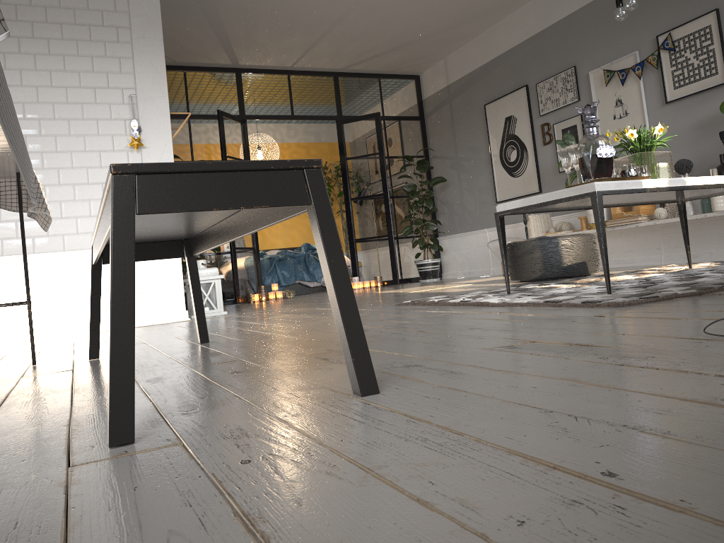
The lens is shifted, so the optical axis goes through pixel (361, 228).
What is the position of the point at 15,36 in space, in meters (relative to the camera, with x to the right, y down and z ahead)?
(-2.47, -1.37, 4.47)

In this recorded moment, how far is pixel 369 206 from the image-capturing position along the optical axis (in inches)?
329

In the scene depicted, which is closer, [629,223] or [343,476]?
[343,476]

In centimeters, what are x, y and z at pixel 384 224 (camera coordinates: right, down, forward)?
(30, -6, 828)

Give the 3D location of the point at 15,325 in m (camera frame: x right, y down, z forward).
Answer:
(-2.37, 0.66, 4.29)

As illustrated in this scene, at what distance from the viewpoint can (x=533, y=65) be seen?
274 inches

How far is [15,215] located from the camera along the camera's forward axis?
4340mm

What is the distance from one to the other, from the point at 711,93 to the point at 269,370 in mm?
4861

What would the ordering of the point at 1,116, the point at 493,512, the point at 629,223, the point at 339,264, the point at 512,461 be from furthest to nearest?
the point at 629,223, the point at 1,116, the point at 339,264, the point at 512,461, the point at 493,512

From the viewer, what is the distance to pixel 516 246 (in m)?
5.06

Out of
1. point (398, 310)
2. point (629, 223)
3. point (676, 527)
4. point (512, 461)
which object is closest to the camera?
point (676, 527)

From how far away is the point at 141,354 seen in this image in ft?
8.03

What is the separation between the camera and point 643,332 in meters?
1.56

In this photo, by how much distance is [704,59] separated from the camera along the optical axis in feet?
16.7

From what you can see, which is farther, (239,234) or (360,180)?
(360,180)

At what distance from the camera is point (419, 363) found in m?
1.46

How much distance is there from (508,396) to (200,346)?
174 centimetres

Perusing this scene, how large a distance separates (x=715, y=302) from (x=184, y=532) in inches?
79.3

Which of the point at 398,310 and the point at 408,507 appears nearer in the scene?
the point at 408,507

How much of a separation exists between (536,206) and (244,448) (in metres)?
2.45

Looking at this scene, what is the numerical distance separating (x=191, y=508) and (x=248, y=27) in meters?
6.71

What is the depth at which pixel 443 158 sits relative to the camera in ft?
28.7

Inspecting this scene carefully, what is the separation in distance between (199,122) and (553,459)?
7.60m
